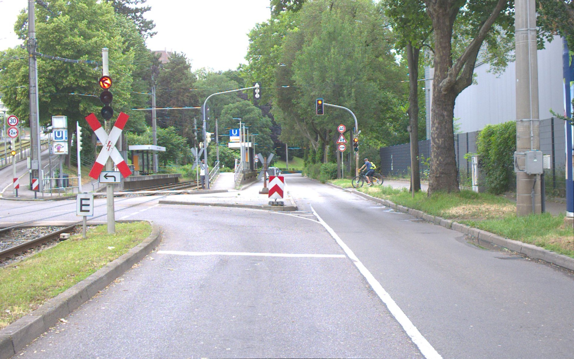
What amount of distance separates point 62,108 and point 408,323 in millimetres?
63382

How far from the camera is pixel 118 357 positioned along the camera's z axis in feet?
25.6

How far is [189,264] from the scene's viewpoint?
49.2 feet

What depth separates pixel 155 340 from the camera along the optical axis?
8560mm

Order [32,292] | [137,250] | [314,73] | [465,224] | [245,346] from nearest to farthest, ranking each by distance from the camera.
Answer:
[245,346] → [32,292] → [137,250] → [465,224] → [314,73]

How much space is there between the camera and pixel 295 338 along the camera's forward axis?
28.9ft

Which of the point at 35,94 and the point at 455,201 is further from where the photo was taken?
the point at 35,94

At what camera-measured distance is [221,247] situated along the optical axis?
17.8 metres

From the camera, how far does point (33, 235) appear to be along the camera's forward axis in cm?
2357

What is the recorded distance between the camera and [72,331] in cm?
882

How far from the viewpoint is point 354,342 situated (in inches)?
343

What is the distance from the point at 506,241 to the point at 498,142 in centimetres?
2204

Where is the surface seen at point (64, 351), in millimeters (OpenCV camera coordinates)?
(-1698, 1345, 7883)

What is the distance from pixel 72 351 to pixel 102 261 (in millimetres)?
5655

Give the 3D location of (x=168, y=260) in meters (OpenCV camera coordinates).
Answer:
(-1.73, 1.25, 15.20)

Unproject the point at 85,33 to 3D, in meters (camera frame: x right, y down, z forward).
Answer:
(-13.59, -9.62, 69.68)

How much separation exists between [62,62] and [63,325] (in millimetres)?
62156

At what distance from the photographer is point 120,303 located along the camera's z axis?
35.0 feet

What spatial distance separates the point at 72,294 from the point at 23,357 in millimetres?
2784

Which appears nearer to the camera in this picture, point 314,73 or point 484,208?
point 484,208

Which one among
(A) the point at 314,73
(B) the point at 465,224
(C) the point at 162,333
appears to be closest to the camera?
(C) the point at 162,333

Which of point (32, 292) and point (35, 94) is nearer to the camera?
point (32, 292)

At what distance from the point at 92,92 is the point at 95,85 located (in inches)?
22.7
